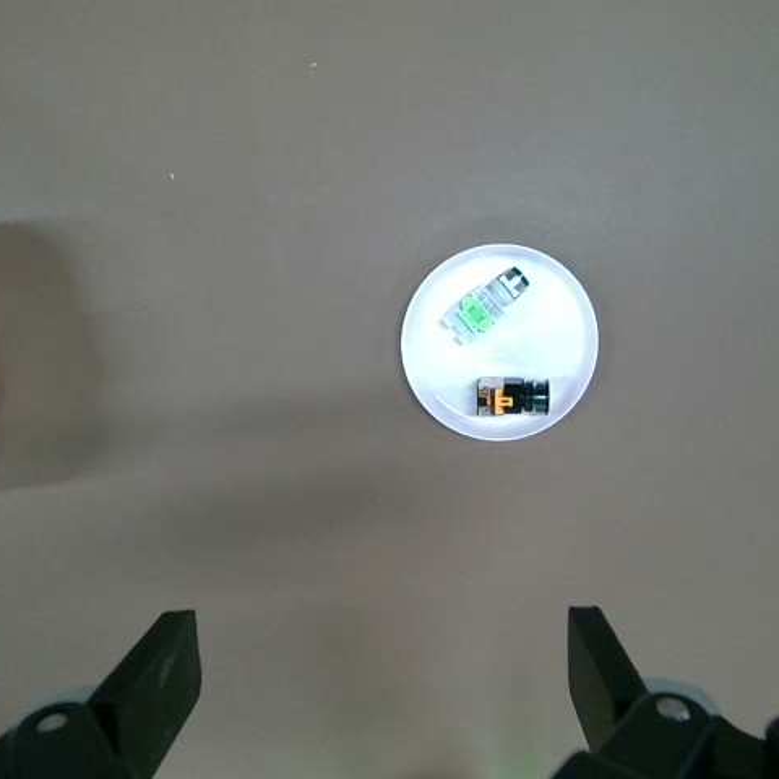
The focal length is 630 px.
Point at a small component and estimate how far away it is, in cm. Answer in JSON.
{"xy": [502, 396], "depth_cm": 57.6}
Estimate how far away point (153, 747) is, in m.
0.12
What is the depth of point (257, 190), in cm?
58.5
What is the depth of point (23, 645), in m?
0.66
